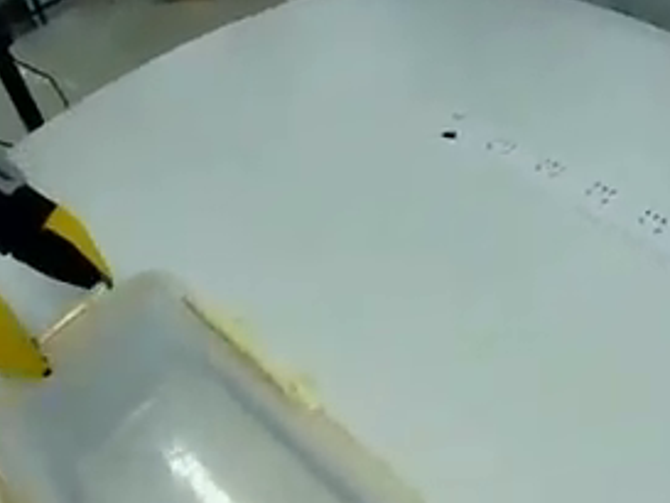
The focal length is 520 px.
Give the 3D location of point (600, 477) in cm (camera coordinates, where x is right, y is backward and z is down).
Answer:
(11.9, -19.0, 9.2)

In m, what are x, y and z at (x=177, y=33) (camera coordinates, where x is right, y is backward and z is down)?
(-1.063, -3.342, -1.625)

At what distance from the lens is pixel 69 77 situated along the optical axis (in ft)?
10.367

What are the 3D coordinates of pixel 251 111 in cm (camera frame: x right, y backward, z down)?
(-7.8, -48.4, -13.9)

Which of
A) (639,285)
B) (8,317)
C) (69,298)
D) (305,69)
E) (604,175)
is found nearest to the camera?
(8,317)

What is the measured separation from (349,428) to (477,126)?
0.290 m

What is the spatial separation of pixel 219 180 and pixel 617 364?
304 millimetres

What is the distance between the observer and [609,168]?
1.194ft

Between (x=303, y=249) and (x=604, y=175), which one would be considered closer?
(x=303, y=249)

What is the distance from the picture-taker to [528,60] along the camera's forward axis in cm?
53.5

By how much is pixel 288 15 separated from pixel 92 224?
0.515m

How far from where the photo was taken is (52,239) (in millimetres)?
221

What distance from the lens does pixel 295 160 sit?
400 mm

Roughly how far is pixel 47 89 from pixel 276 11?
293.1cm

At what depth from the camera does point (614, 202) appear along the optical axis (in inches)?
13.03

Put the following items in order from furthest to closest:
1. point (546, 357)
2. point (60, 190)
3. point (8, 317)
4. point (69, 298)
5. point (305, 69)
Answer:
1. point (305, 69)
2. point (60, 190)
3. point (69, 298)
4. point (546, 357)
5. point (8, 317)

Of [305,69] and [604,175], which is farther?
[305,69]

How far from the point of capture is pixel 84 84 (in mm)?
2943

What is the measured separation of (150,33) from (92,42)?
2.282 ft

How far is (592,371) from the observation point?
23.1cm

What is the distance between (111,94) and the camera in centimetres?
62.2

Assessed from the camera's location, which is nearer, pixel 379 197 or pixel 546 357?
pixel 546 357

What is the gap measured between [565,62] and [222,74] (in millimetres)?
386
